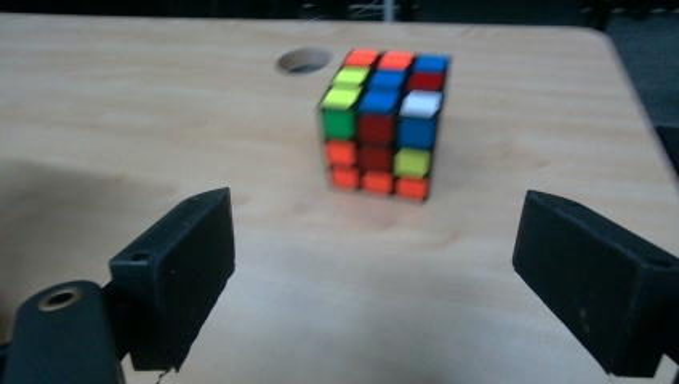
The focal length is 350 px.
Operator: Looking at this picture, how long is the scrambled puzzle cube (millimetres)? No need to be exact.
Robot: 78mm
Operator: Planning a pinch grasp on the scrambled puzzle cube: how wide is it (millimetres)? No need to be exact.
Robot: 55mm
